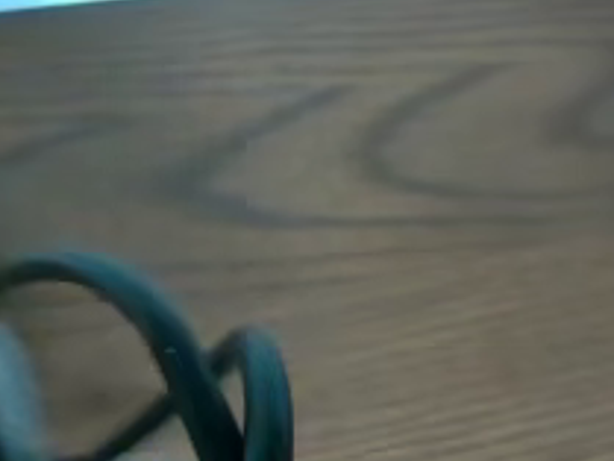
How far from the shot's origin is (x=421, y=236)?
44.6cm

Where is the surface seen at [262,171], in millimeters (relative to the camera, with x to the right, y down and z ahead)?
(-21, -27, 441)

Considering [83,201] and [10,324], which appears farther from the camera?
[83,201]

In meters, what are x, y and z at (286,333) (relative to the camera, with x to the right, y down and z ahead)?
(-0.010, 0.044, 0.413)

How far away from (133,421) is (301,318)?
3.33 inches

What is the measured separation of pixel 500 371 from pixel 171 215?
6.35 inches

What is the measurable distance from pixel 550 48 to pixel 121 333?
27.2 centimetres

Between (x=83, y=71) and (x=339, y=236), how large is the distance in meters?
0.141

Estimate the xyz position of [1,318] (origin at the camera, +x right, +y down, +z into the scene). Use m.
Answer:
(-0.126, 0.036, 0.387)

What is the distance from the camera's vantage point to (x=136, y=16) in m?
0.458

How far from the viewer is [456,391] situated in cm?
42.1

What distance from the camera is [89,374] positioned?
38.7 cm

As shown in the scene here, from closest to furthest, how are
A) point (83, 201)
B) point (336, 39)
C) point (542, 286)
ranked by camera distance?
point (83, 201)
point (542, 286)
point (336, 39)

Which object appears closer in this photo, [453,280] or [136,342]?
[136,342]

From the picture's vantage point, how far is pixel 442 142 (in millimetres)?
470

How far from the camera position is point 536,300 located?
446mm

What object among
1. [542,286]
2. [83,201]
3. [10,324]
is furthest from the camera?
[542,286]

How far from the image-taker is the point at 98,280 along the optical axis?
398mm

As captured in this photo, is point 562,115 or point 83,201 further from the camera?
point 562,115

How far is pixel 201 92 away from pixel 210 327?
0.378 feet

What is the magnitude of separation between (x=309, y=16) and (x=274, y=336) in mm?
169

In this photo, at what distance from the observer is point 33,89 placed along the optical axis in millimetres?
431

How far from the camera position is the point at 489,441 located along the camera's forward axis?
41.5cm
